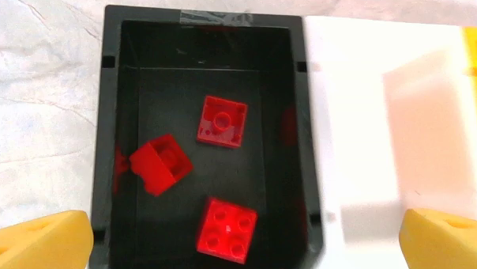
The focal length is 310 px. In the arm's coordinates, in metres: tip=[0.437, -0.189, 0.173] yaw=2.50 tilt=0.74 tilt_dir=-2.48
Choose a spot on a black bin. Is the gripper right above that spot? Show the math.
Black bin: at (113, 156)
Going straight down, the gripper lands at: (201, 205)
Gap right in the image ≈ -0.052 m
Gap up in the image ≈ 0.028 m
Image right, in the arm's axes = (cos(yaw), sin(yaw)) = (cos(2.50), sin(2.50)) = (-0.801, 0.598)
Image up, in the arm's axes = (-sin(yaw), cos(yaw)) = (-0.598, -0.801)
Move = gap right · image right + gap up · image up = -0.052 · (-0.801, 0.598) + 0.028 · (-0.598, -0.801) = (0.025, -0.054) m
New position = tip + move = (0.437, -0.189) + (0.025, -0.054) = (0.462, -0.243) m
Distance to move = √(0.025² + (-0.054)²) = 0.060 m
Lined up (within 0.02 m)? 0.060 ≥ 0.02, so no
